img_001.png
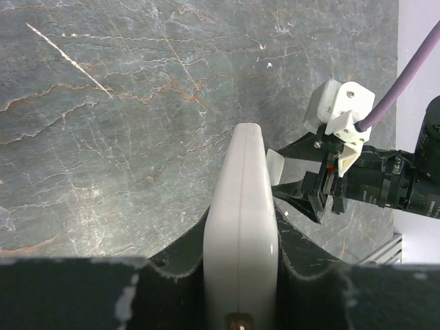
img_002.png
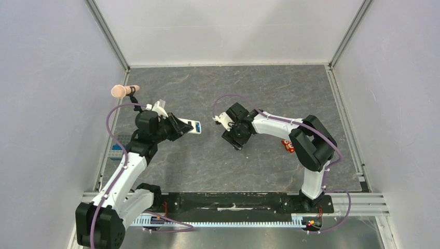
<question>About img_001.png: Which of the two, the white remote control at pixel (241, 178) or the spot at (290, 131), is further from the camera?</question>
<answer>spot at (290, 131)</answer>
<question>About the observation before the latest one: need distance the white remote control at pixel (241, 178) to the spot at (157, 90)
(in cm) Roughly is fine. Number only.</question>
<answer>20</answer>
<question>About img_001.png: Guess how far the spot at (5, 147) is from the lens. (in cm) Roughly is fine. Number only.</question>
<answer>21</answer>
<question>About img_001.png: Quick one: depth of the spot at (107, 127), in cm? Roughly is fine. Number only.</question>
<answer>25</answer>
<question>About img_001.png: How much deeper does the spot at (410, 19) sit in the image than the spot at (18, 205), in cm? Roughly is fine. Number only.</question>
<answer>49</answer>
